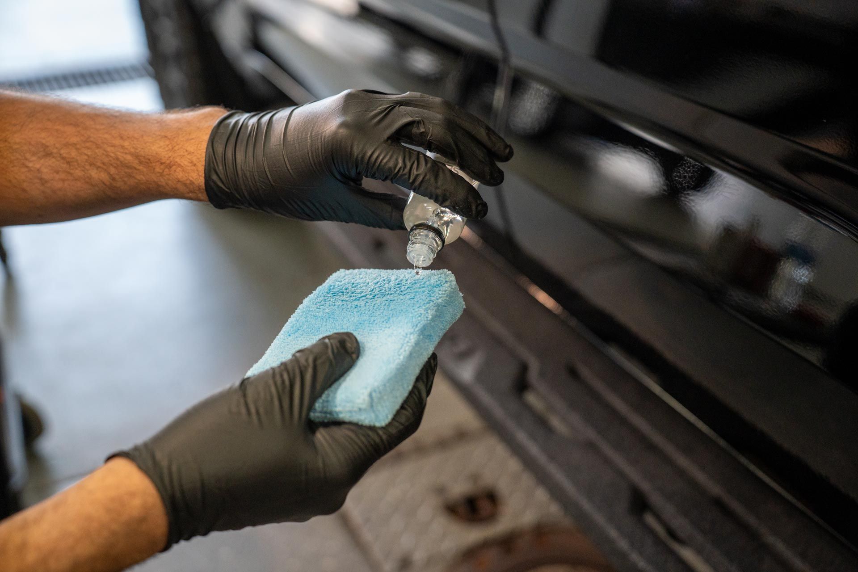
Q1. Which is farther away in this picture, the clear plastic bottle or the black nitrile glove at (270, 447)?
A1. The clear plastic bottle

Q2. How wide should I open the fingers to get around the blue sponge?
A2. 8.5 cm

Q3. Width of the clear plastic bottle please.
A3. 4.2 cm

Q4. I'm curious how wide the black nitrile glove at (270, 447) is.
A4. 8.6 cm

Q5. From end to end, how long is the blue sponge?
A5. 14.2 cm

